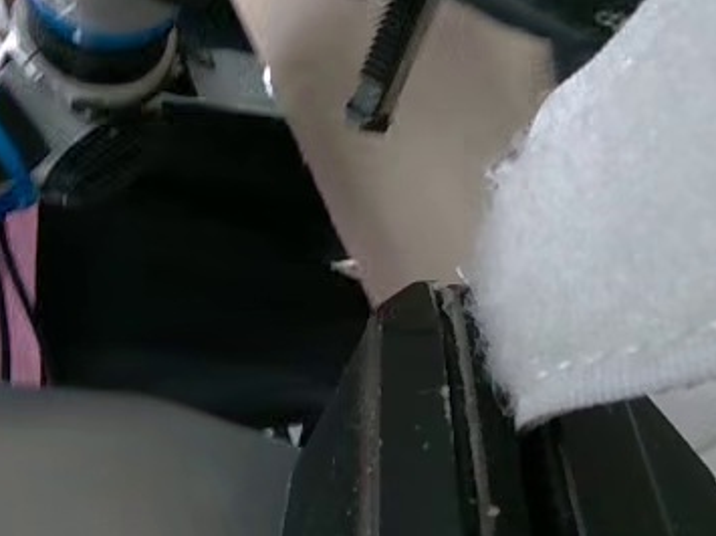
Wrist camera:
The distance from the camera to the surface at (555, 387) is 6.4 cm.
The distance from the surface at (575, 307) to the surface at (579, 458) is 1.2 cm.
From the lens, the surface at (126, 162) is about 36.1 cm away.
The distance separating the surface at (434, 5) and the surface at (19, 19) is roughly 17.7 cm.
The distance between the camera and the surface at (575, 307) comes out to 6.3 cm.
